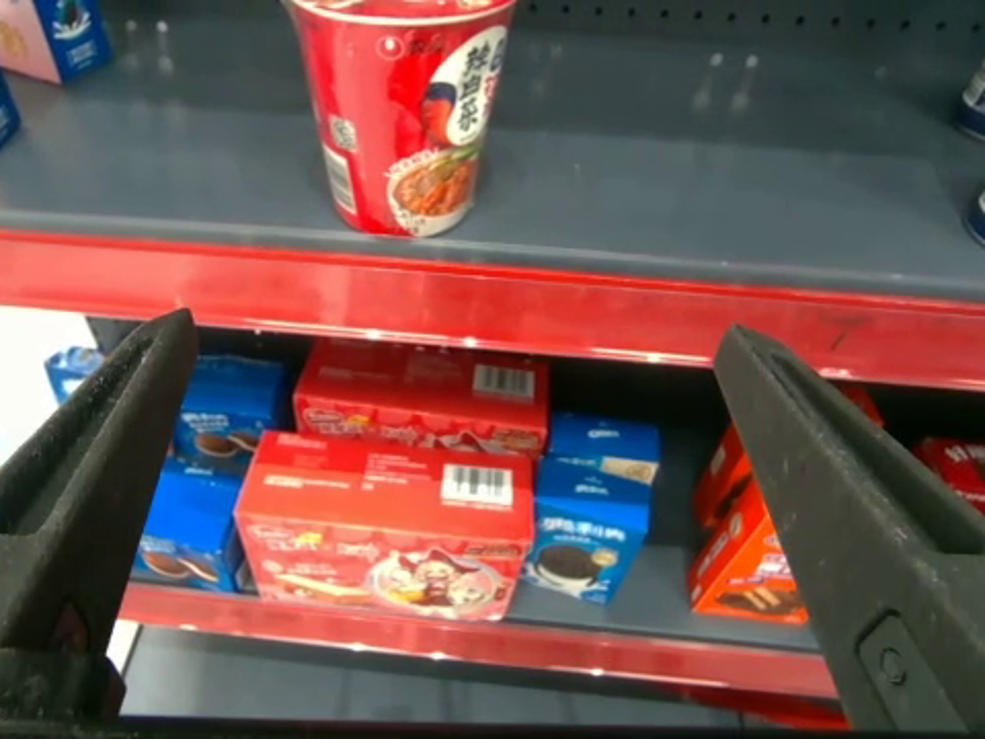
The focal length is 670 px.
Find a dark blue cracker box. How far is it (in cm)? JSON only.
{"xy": [189, 551], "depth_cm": 60.1}
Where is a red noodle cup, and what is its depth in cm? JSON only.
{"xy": [405, 54], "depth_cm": 26.0}
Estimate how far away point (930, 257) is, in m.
0.32
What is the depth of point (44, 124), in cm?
40.2
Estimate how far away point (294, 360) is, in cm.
71.1
